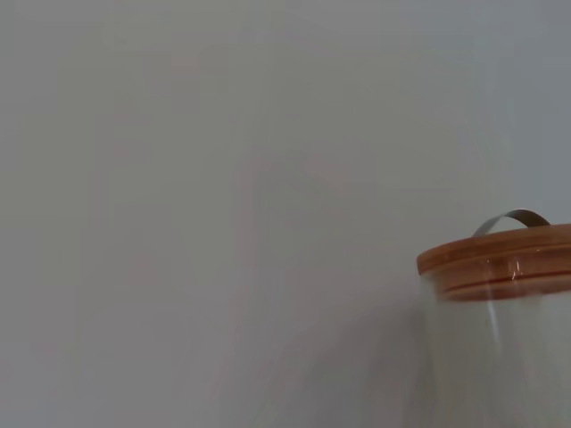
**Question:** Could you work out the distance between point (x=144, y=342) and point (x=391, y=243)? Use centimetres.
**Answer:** It comes to 22.9 cm.

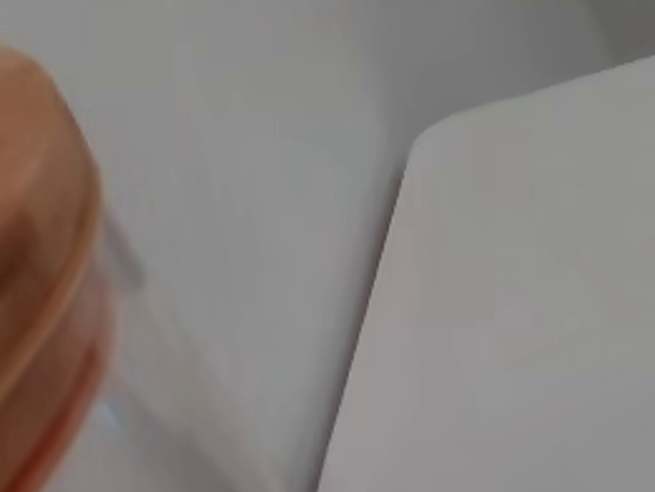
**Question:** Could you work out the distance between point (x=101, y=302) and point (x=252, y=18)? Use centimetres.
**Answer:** It comes to 50.3 cm.

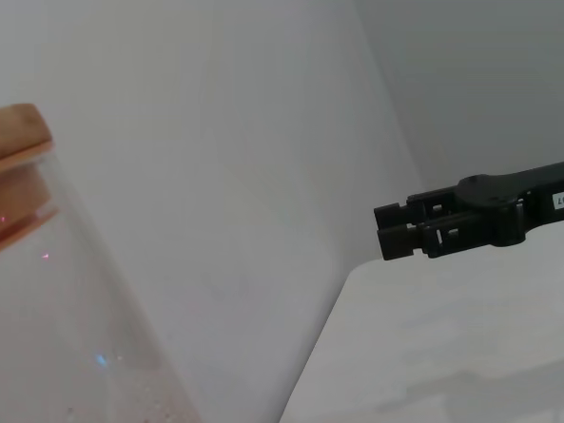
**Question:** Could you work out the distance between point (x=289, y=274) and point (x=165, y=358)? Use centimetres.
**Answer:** It comes to 21.8 cm.

